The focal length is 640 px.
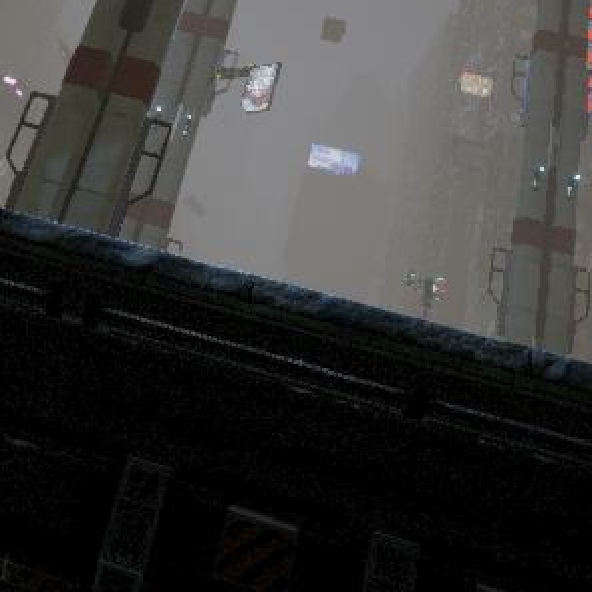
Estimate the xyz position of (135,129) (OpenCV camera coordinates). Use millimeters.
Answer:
(-3823, -3995, 14532)

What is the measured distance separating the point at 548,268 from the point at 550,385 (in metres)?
24.3

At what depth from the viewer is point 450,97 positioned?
80.2m

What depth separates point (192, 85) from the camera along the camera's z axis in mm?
26261

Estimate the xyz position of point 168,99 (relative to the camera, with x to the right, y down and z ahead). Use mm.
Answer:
(-5472, -8467, 26060)

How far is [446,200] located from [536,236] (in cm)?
4830

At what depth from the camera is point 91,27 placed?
48.3 ft

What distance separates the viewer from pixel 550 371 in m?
3.12

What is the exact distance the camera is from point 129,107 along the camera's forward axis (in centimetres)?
1446

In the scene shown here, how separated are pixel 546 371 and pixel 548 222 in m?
25.6

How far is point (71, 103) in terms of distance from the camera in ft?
46.9

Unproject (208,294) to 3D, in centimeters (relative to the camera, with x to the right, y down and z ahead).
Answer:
(-51, -3, 367)

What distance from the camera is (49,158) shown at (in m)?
14.0

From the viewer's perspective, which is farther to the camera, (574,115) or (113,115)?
(574,115)

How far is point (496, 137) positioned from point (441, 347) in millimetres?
61684

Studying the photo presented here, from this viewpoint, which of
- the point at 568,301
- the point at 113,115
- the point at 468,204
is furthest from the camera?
the point at 468,204

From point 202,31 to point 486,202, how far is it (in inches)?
1562

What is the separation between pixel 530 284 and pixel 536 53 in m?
10.5

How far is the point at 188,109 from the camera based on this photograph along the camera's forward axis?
26.1m

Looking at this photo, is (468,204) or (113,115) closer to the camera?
(113,115)

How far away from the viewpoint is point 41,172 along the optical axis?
13889 millimetres

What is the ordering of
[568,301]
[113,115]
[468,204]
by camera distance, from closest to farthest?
[113,115] → [568,301] → [468,204]
